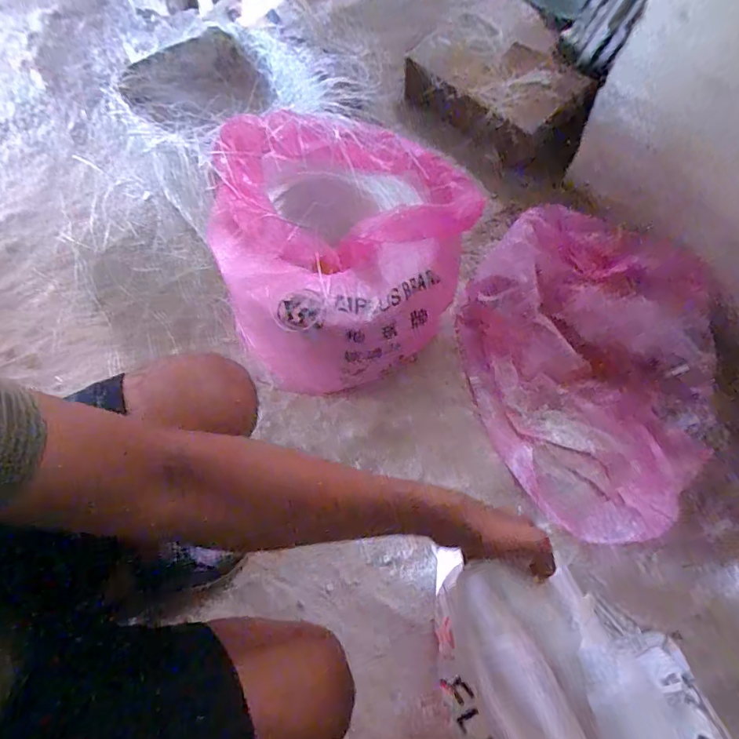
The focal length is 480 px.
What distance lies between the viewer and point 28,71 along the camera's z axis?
1.105 metres

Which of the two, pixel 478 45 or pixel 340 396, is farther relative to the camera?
pixel 478 45

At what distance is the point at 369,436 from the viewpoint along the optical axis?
86.9cm

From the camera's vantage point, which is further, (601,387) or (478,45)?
(478,45)

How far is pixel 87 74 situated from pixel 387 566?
3.957 ft

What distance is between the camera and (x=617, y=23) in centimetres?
88.2

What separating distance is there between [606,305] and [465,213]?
1.273ft

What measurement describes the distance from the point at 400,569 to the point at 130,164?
0.945 m

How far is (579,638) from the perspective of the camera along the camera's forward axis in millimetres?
412

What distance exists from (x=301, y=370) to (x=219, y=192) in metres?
0.314

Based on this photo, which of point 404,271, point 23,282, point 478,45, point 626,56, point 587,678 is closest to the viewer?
point 587,678

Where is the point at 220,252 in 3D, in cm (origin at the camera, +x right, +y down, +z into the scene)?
(-19.4, -15.3, 62.3)

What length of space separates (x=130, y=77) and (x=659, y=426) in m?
1.035

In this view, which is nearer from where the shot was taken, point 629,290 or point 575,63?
point 629,290

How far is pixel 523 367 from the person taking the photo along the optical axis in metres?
0.858

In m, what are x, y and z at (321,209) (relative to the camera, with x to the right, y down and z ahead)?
(-0.068, -0.227, 0.674)

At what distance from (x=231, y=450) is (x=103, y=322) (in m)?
0.673

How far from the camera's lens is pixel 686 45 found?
2.212 feet

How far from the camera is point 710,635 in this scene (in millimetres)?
755

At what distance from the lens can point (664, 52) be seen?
704mm

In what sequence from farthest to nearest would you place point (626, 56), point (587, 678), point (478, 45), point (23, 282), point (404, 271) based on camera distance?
point (478, 45) > point (23, 282) > point (626, 56) > point (404, 271) > point (587, 678)

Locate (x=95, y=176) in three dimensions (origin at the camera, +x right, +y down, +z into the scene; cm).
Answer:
(-58.9, -41.5, 102.4)

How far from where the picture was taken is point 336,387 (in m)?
0.843
